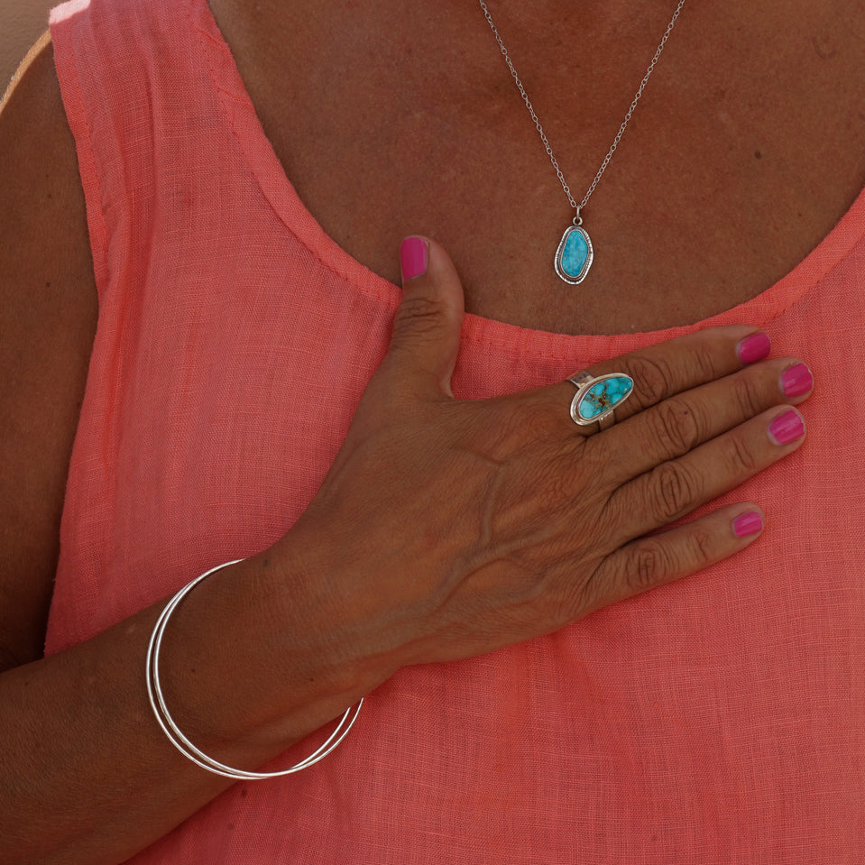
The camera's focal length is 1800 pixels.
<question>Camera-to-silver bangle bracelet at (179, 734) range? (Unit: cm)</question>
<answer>Relative to the camera, the silver bangle bracelet at (179, 734) sits at a depth of 57.8 cm.</answer>
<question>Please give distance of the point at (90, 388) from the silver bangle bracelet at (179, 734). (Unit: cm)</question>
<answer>distance from the point at (90, 388) to the silver bangle bracelet at (179, 734) is roughly 12.3 cm</answer>
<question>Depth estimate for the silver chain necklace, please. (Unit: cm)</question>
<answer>The z-distance from the camera to the silver chain necklace is 62.2 cm.</answer>
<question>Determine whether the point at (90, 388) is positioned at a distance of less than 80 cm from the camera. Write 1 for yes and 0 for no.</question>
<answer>1</answer>
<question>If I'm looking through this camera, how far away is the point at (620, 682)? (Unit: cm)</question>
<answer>The camera depth at the point at (620, 682) is 58.5 cm.</answer>
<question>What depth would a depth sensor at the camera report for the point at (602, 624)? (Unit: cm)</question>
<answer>In this image, the depth of the point at (602, 624) is roughly 58.9 cm.</answer>
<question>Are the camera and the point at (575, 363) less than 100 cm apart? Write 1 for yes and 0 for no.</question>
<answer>1</answer>
